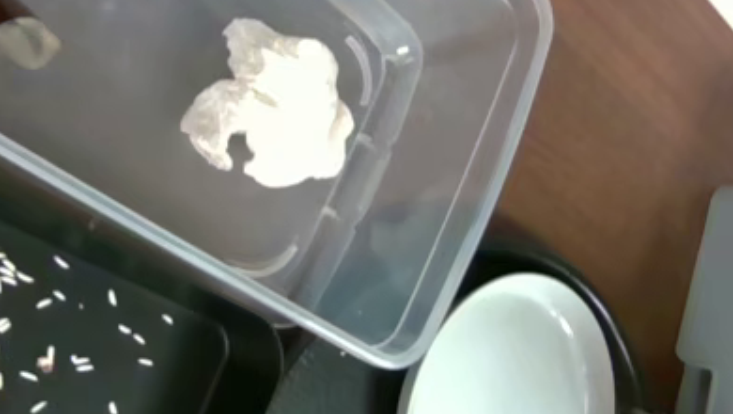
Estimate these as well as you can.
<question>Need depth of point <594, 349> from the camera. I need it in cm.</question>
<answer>43.2 cm</answer>
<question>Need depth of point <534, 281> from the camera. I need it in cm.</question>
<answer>40.0 cm</answer>
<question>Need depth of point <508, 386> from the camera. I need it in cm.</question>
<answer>40.8 cm</answer>
